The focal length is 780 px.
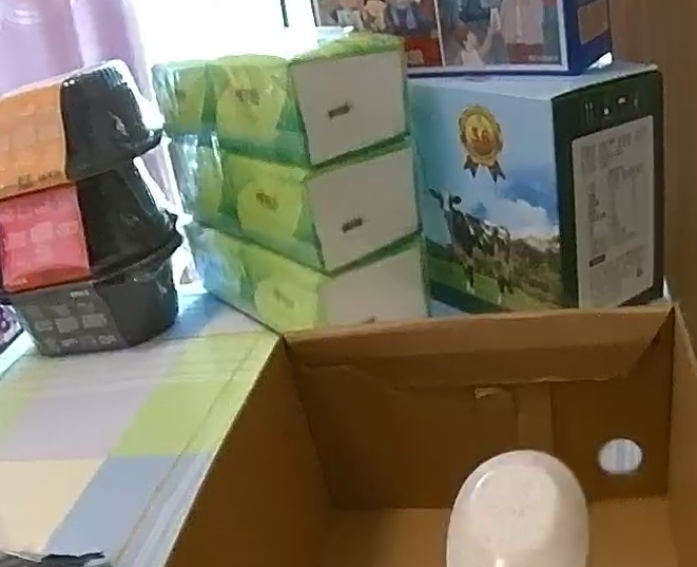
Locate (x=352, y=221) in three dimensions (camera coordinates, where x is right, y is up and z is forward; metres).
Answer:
(0.002, 0.047, 0.600)

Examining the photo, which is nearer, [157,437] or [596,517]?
[596,517]

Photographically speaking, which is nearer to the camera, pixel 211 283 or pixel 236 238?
pixel 236 238

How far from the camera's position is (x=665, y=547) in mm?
398

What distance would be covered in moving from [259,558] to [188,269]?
0.492 meters

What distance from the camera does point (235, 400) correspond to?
2.088 feet

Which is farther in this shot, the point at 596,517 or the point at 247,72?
the point at 247,72

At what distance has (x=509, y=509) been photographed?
0.486 ft

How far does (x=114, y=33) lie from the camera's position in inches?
61.94

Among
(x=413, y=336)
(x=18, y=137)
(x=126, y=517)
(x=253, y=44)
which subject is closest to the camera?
(x=413, y=336)

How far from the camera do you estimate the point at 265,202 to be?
0.635 metres

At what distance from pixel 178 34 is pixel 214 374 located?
1.184 meters

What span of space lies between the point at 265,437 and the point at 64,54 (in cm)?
150.7

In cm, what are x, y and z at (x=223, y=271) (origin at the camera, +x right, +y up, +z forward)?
(-12.2, 1.4, 76.7)

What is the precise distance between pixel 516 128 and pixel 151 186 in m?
0.364

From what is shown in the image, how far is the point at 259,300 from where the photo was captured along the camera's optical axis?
71.4 cm

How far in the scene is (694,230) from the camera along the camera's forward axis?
709 millimetres

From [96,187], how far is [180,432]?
9.67 inches

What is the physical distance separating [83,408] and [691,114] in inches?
23.74

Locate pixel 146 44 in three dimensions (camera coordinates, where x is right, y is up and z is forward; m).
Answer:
(-0.436, 0.517, 1.593)

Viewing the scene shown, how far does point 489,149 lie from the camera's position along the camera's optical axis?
0.581 metres

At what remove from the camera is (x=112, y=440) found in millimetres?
627

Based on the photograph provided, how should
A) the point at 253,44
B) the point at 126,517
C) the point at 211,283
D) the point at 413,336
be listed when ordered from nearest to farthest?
the point at 413,336, the point at 126,517, the point at 253,44, the point at 211,283
